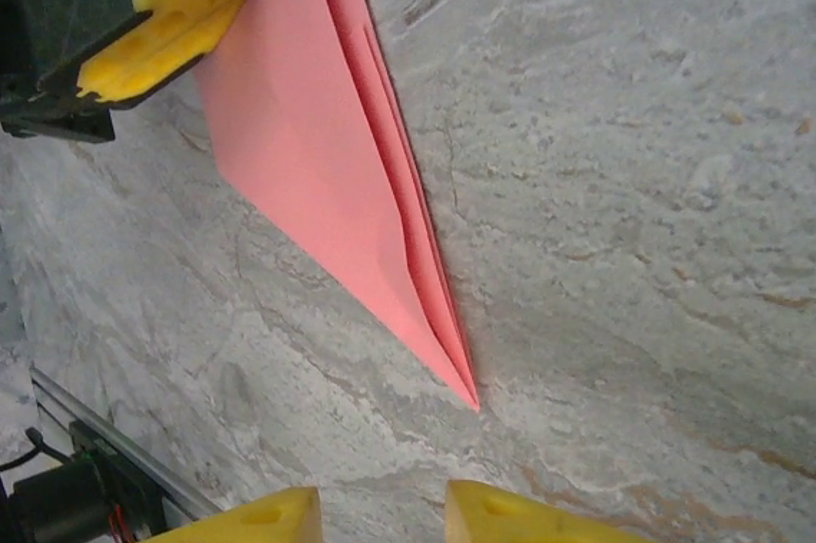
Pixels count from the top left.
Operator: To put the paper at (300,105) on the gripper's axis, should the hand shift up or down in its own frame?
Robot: Up.
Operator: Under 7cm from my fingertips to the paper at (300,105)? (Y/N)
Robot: N.
